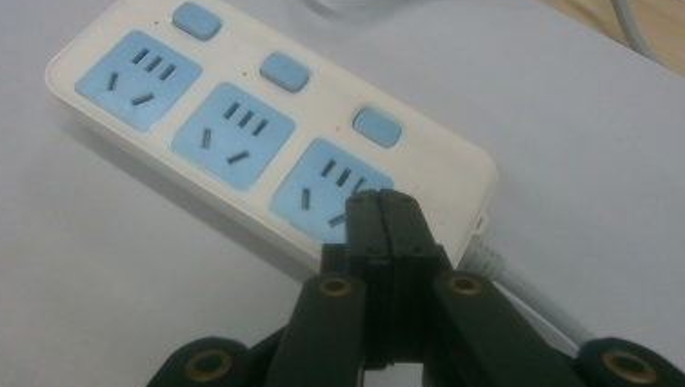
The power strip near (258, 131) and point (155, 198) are 5.5 cm apart.
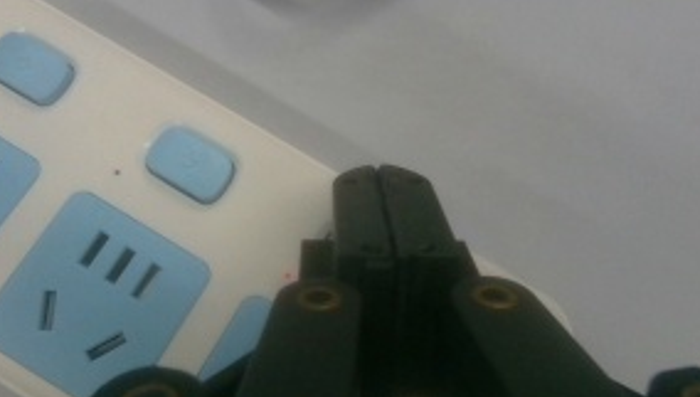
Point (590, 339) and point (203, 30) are 13.8 cm apart.
